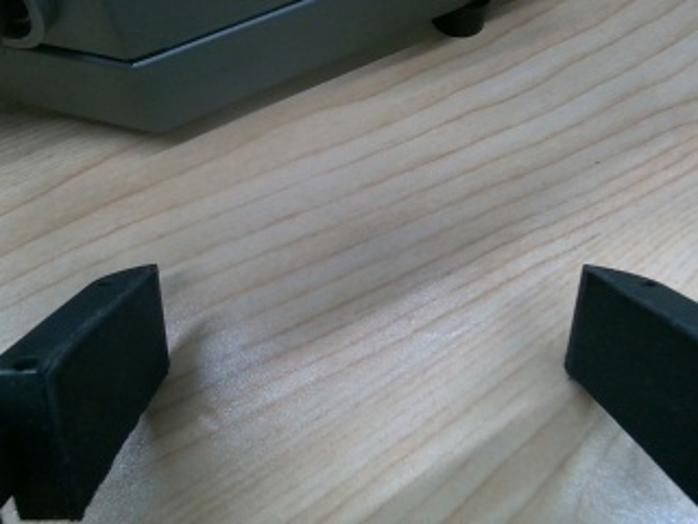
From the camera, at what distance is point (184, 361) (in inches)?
4.25

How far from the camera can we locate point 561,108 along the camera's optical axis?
19.0 centimetres

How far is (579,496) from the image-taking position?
0.113m

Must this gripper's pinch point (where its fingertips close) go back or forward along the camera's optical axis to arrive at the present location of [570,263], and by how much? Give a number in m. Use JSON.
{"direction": "forward", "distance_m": 0.036}

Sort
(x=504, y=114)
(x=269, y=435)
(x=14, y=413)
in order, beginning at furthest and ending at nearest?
(x=504, y=114), (x=269, y=435), (x=14, y=413)

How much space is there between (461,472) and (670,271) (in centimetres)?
9.4

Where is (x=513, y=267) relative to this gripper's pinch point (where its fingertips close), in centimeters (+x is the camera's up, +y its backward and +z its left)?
(0.6, -3.3, -4.8)

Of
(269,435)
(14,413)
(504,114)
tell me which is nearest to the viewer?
(14,413)

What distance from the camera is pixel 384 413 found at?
0.117 m

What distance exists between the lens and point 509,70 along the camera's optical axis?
0.659ft

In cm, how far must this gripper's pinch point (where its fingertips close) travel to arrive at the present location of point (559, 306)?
6.5

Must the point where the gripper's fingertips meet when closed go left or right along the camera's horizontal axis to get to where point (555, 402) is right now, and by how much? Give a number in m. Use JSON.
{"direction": "right", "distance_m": 0.050}

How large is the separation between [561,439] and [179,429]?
91mm

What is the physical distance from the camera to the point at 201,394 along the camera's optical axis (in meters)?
0.105

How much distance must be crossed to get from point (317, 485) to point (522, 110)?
15.6 centimetres

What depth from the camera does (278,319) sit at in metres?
0.129

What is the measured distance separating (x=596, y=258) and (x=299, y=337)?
96 millimetres

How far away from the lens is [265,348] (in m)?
0.124

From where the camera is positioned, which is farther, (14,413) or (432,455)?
(432,455)

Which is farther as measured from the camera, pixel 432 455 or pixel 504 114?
pixel 504 114

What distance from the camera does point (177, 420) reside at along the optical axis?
0.318 feet

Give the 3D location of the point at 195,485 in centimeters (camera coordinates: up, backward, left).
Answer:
(-4.9, -10.2, 3.4)

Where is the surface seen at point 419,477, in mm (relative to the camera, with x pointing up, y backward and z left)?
(-49, -110, -16)

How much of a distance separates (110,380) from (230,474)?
0.044 metres

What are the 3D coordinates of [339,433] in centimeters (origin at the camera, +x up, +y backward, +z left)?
(-4.1, -11.2, 0.3)
